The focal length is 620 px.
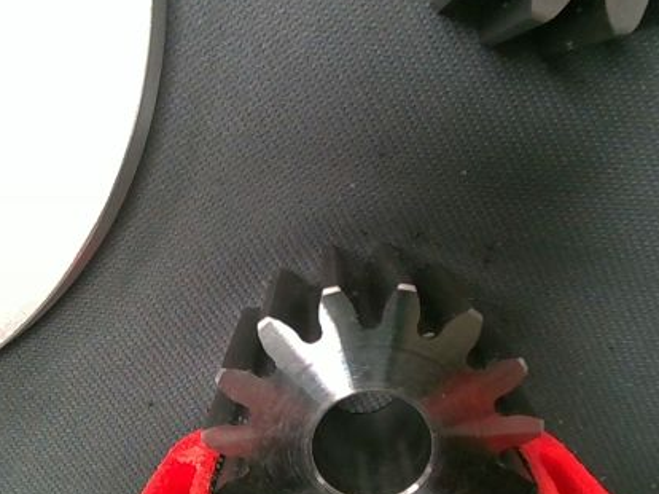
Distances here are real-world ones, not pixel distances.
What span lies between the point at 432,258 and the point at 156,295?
43 millimetres

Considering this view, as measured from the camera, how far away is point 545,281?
0.315 feet

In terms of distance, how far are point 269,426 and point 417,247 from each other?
3.7cm

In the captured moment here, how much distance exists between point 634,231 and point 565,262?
0.036 ft

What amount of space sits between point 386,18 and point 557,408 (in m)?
0.07

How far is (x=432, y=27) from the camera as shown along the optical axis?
9.0cm

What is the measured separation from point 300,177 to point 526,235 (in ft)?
0.12

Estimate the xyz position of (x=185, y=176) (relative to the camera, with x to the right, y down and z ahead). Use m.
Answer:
(-0.022, -0.011, 0.092)

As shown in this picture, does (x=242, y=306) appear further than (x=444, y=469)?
Yes

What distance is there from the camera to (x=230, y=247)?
0.310 feet

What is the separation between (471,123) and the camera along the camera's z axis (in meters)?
0.09

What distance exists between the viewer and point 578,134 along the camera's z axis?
0.303 ft

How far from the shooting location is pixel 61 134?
0.08 meters

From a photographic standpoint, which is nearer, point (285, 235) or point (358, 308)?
point (358, 308)

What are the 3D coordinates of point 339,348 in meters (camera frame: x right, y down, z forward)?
(0.001, 0.012, 0.071)

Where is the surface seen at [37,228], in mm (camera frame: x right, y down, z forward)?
(-42, -3, 86)

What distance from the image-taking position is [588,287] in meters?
0.10

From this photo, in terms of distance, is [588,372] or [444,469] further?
[588,372]

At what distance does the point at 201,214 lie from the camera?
0.09 meters

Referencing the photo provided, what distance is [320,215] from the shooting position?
9.4 centimetres

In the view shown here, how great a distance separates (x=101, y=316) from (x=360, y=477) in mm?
48
